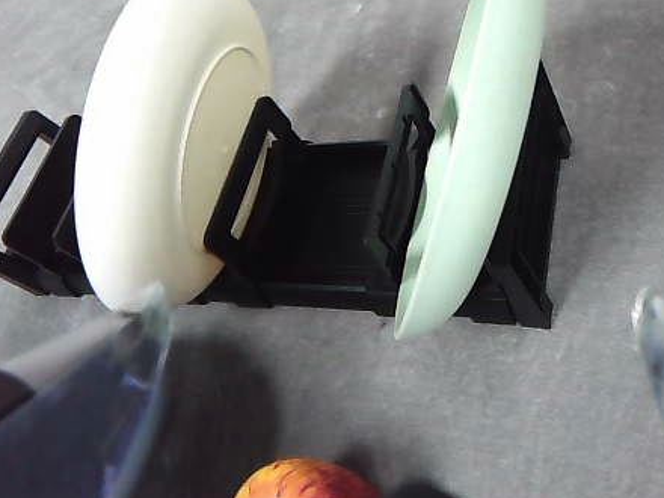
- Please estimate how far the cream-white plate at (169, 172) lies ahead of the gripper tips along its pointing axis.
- 18 centimetres
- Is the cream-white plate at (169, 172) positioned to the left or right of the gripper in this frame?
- left
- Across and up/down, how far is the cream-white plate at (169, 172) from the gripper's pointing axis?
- left by 11 centimetres, down by 4 centimetres
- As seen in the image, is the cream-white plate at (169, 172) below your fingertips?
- no
